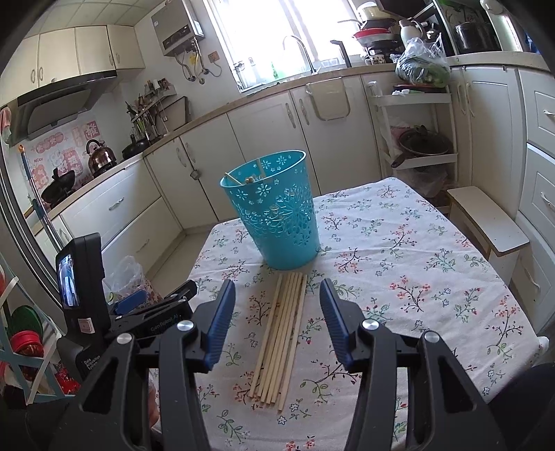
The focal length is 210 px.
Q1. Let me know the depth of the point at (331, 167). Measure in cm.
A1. About 110.0 cm from the camera.

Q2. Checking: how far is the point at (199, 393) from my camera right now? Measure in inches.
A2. The point at (199, 393) sits about 7.3 in away.

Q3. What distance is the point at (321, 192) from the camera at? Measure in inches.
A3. It's 47.4 in away.

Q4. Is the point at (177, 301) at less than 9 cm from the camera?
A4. No.

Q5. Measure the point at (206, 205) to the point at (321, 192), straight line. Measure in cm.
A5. They're about 77.5 cm apart.

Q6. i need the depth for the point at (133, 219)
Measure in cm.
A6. It's 116.8 cm away.

